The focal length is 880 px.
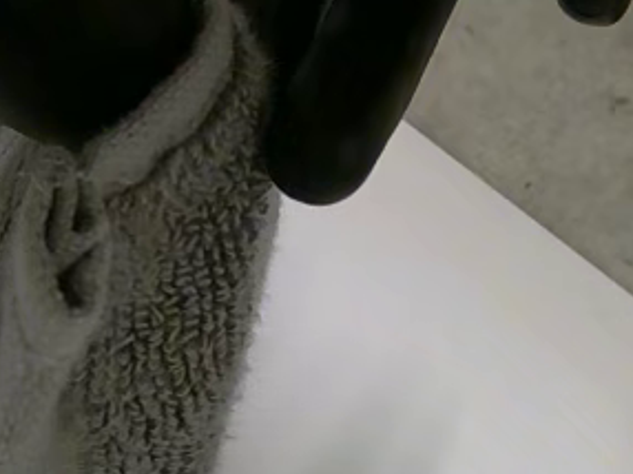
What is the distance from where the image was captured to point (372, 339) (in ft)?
1.400

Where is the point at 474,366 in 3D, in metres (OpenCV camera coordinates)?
(0.083, 0.068, 0.456)

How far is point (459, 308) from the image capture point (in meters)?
0.501

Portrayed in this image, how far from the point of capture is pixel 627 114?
0.627 metres

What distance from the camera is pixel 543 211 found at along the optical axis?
0.671 metres

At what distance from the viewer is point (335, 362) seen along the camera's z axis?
1.297 feet

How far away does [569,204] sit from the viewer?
26.05 inches

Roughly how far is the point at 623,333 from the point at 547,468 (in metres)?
0.209

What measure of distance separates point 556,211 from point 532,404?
247mm

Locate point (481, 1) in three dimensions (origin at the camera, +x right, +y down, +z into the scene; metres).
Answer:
(0.120, -0.171, 0.642)

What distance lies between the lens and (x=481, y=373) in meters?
0.455

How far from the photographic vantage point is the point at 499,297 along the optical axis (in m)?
0.537

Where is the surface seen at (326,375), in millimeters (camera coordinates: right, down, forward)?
(4, 61, 384)

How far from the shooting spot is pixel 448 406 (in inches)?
16.24
